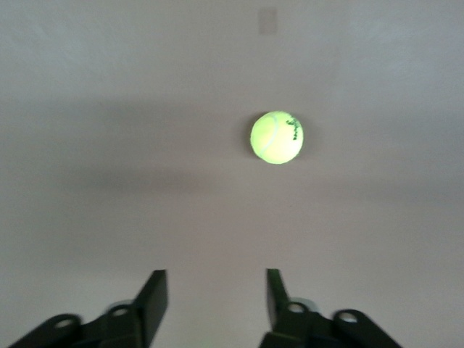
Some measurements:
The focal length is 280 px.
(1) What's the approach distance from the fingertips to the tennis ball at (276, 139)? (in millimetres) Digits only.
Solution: 194
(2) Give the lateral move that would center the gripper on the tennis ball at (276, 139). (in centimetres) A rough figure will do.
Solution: right 6
